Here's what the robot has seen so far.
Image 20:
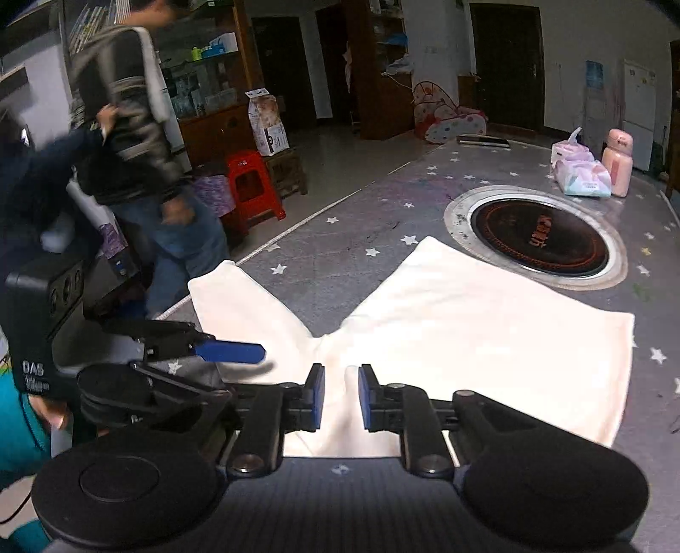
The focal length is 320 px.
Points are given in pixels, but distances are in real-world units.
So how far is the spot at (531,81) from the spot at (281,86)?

Roughly 369.8 cm.

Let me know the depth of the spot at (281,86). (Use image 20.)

Roughly 399.3 cm.

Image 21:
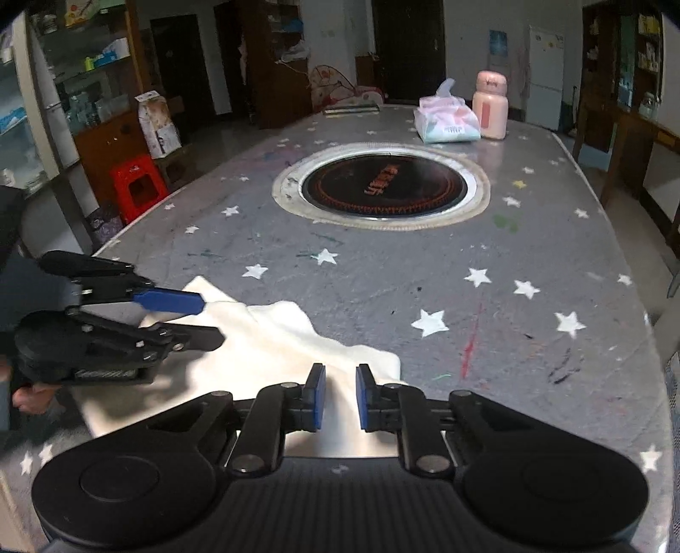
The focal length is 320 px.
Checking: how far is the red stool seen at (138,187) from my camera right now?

Roughly 163.3 cm.

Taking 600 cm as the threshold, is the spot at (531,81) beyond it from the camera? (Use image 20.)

No.

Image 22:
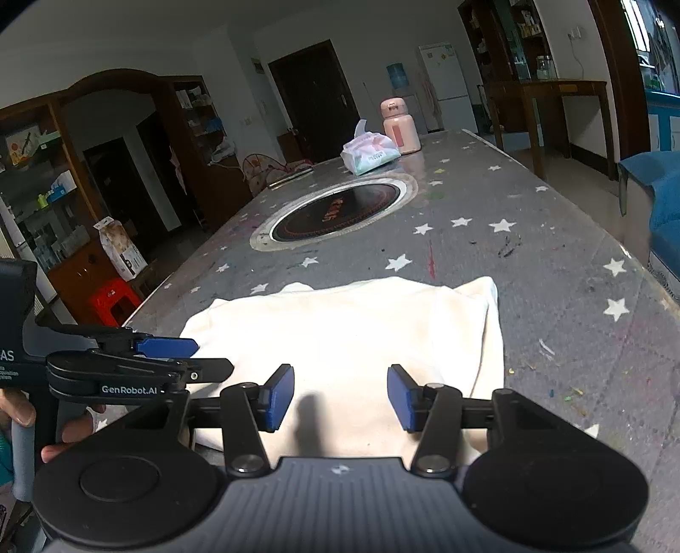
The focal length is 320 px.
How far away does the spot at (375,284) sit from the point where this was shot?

Roughly 24.6 cm.

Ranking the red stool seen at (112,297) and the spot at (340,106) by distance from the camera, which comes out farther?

The spot at (340,106).

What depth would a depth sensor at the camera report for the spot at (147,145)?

Roughly 387.5 cm.

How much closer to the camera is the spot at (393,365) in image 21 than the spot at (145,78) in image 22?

219.2 cm.

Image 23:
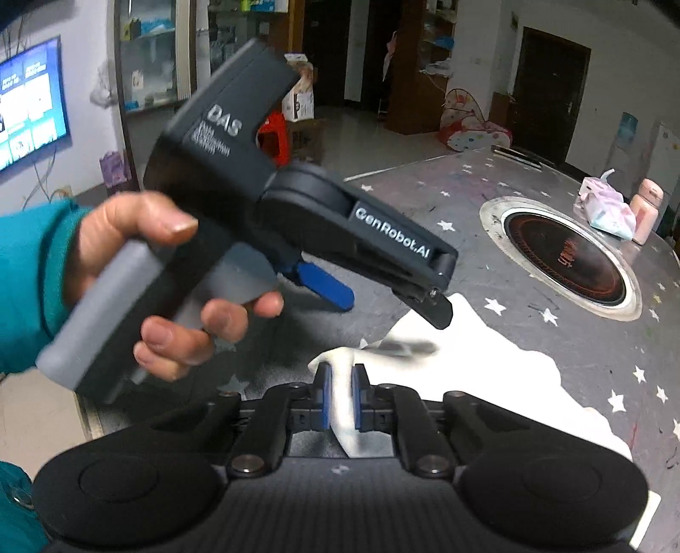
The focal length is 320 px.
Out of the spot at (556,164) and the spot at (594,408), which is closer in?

The spot at (594,408).

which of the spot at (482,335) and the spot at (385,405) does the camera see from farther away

The spot at (482,335).

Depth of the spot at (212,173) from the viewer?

Roughly 10.9 cm.

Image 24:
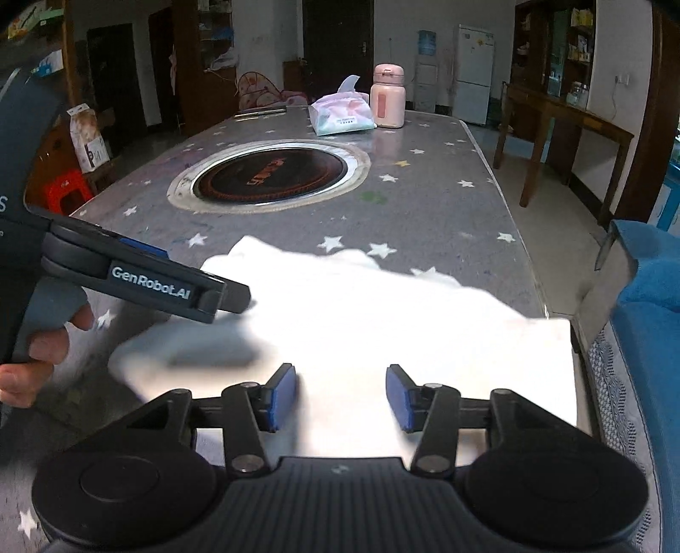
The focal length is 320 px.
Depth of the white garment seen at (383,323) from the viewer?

Roughly 19.6 cm.

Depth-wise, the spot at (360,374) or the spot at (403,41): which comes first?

The spot at (360,374).

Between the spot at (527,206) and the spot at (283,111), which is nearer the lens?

The spot at (283,111).

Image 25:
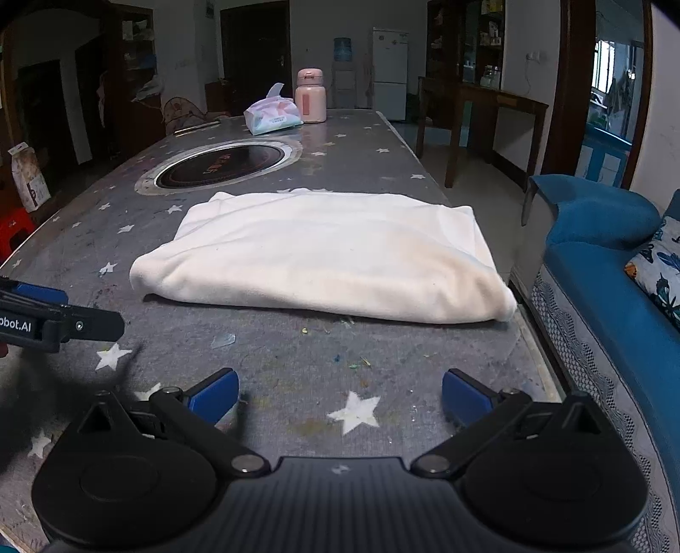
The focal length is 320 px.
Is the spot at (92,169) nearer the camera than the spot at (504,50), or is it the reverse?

The spot at (504,50).

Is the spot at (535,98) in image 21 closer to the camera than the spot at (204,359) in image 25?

No.

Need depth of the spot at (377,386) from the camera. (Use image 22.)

Roughly 18.3 cm.

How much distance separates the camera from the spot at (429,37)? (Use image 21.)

Roughly 325.3 cm.

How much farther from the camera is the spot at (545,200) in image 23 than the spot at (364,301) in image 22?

31.6 cm.

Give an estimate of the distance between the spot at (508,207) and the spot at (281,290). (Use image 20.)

Roughly 41.0 cm.

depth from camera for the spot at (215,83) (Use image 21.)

Roughly 375.9 cm.

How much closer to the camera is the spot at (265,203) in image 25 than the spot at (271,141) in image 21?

36.1 cm.

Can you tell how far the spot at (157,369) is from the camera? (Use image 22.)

Roughly 17.2 cm.

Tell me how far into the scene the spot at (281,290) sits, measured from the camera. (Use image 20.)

Roughly 38.4 cm.

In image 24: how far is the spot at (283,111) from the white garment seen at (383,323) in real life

Roughly 88.8 cm.

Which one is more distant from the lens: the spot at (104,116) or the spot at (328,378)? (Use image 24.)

The spot at (104,116).

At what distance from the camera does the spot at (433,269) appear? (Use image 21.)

Roughly 27.8 cm.

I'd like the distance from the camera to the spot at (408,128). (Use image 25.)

Roughly 378.6 cm.

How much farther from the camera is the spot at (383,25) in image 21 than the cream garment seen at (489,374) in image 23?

310.0 cm.

